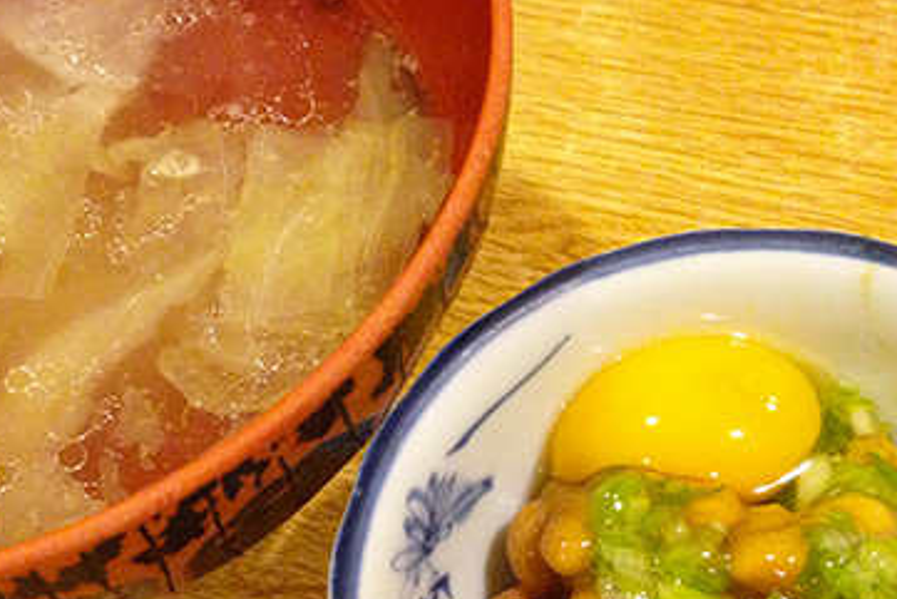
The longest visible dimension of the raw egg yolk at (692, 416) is 3.2 centimetres.
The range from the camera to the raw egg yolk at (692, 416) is 20.4 centimetres.
